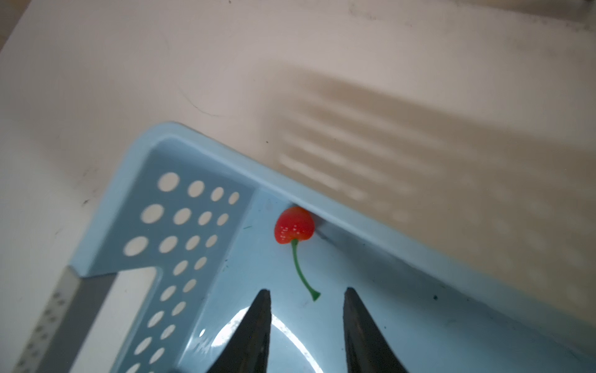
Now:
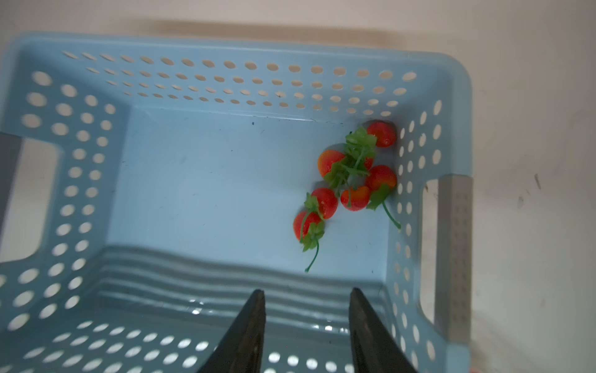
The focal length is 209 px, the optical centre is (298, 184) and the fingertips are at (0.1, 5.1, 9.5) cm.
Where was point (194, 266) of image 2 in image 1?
out of view
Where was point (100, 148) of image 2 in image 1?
[206, 250]
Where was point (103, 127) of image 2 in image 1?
[219, 223]
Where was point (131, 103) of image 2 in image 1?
[257, 185]
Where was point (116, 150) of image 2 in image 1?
[222, 247]
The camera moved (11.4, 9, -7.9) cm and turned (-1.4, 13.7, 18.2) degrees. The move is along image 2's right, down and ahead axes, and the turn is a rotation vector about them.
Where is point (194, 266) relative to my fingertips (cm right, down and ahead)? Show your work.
In image 1: out of view, so can't triangulate
Estimated depth: about 20.4 cm
Right of the camera: about -10.2 cm
Down from the camera: about 7.5 cm
From the fingertips = (right, down, depth) - fingertips = (-10.2, 7.5, 20.4) - (0.1, 5.1, 9.5) = (-10.3, 2.4, 10.9) cm
Between the fingers? no
